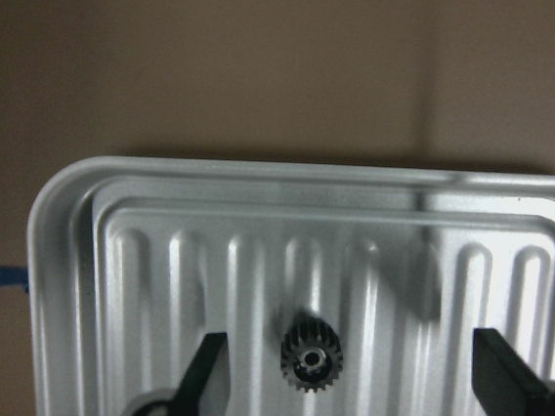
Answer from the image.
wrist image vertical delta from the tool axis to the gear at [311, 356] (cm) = 0.3 down
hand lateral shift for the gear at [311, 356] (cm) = 1.3 to the left
